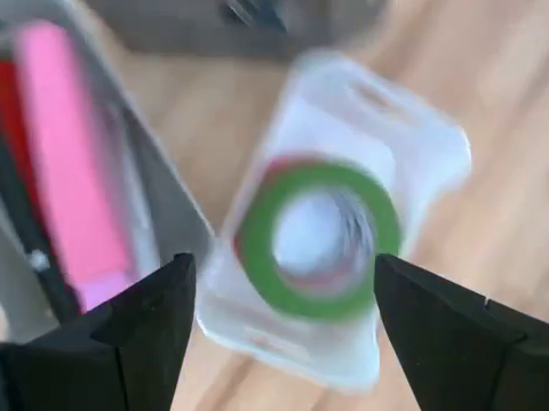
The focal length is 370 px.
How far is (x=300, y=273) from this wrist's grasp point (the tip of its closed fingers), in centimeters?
18.9

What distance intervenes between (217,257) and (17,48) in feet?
0.625

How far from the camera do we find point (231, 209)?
30.4cm

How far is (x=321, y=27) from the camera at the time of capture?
313 mm

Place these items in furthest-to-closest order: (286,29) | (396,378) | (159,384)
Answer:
(396,378) → (286,29) → (159,384)

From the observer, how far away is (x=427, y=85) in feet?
1.139

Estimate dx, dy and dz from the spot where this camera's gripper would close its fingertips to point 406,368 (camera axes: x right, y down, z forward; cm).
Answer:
(2.7, 1.9, -2.1)

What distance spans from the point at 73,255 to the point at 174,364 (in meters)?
0.117

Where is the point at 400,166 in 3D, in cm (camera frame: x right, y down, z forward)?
(10.9, -3.4, 32.7)

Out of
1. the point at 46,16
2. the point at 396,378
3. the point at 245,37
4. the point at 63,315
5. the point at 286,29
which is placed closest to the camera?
the point at 46,16

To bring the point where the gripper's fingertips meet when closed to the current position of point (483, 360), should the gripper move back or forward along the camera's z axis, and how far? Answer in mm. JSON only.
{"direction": "back", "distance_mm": 46}

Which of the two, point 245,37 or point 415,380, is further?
point 245,37

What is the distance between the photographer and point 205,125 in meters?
0.297

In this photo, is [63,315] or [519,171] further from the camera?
[519,171]

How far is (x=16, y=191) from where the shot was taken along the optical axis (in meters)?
0.216

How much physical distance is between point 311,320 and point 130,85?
22.4 centimetres

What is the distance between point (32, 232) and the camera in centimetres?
22.0

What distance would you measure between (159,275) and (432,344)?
6.2cm

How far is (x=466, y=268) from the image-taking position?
1.203ft

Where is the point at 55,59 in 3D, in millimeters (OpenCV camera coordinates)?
(-121, -80, 196)

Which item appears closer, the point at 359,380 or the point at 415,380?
the point at 415,380

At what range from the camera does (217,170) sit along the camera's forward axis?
11.85 inches

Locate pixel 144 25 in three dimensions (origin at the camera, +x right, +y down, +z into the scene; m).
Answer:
(-0.100, -0.139, 0.280)

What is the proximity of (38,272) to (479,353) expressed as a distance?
254 millimetres

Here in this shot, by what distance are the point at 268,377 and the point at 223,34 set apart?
0.945ft

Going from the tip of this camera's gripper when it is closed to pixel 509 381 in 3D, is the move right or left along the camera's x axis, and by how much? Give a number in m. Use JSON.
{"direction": "right", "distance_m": 0.032}

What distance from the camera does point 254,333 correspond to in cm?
25.0
